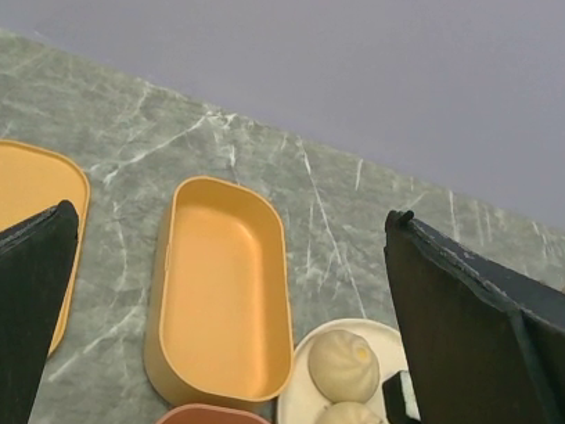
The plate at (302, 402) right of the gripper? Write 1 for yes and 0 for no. 1
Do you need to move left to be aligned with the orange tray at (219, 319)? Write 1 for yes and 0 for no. 1
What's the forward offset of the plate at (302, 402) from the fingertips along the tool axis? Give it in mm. Still 35mm.
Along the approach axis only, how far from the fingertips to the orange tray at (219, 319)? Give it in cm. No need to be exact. Close to 9cm.
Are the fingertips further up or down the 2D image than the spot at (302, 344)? The fingertips are further up in the 2D image.
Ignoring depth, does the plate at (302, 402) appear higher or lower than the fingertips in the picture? In the picture, the plate at (302, 402) appears lower than the fingertips.
